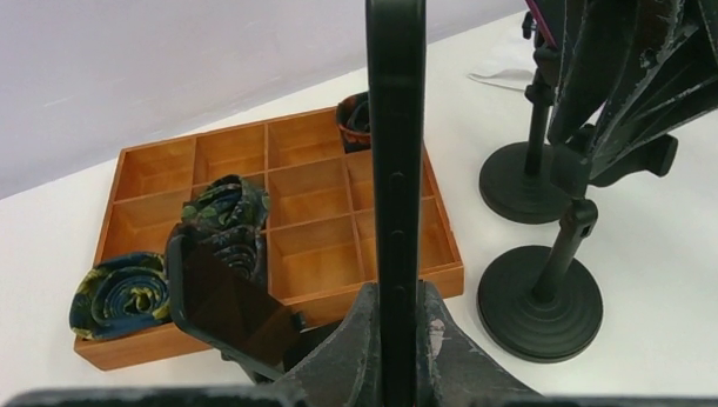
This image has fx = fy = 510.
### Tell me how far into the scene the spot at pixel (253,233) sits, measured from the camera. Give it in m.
0.482 m

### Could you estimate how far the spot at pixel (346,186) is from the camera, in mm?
533 mm

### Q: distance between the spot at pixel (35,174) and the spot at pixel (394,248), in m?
0.731 m

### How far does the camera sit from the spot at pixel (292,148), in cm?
64.2 cm

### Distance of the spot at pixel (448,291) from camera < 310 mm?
no

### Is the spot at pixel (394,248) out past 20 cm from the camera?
no

